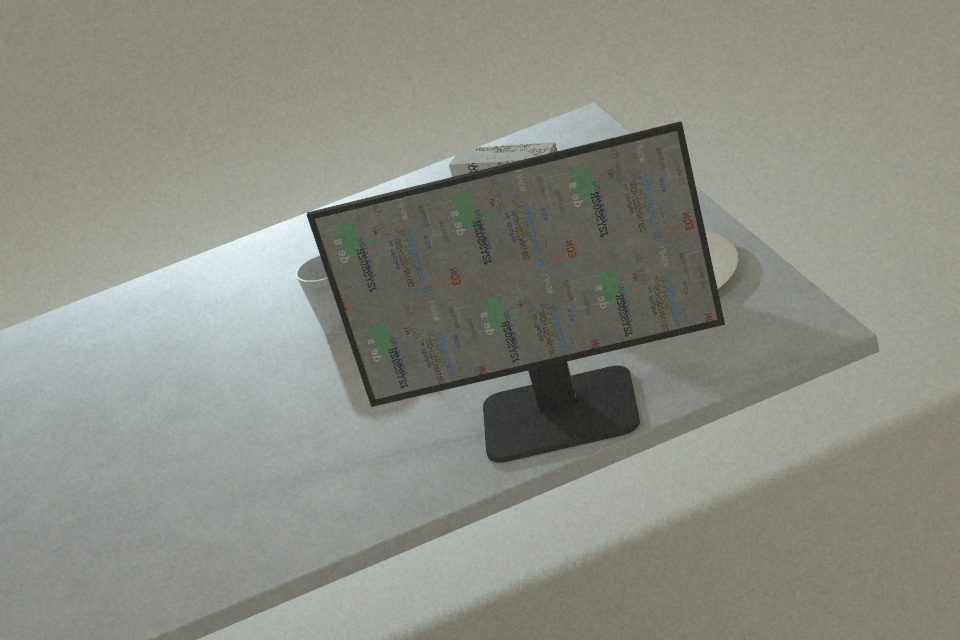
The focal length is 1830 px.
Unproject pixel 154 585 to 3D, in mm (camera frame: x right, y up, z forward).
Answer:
(-446, -364, 2508)

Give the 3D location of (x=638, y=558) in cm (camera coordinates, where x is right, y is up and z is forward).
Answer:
(28.5, -43.0, 329.7)

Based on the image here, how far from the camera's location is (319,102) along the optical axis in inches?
216.16

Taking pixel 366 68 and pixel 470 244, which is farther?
pixel 366 68

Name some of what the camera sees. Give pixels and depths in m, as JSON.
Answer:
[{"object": "monitor", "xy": [526, 283], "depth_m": 2.498}]

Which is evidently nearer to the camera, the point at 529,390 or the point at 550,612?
the point at 529,390

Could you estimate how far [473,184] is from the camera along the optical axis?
7.938 feet

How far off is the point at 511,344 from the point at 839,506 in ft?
3.26

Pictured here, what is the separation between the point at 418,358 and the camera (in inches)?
100.47

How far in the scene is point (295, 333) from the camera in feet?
9.88

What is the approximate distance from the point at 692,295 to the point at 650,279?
0.07 metres

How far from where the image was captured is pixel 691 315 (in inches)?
99.73

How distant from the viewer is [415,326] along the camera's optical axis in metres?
2.53

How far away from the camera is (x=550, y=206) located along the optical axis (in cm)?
244.0

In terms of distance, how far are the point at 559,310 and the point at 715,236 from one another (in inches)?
19.06

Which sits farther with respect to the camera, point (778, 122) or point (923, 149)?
point (778, 122)

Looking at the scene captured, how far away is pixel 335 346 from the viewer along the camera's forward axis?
2.94 metres

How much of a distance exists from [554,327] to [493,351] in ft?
0.30
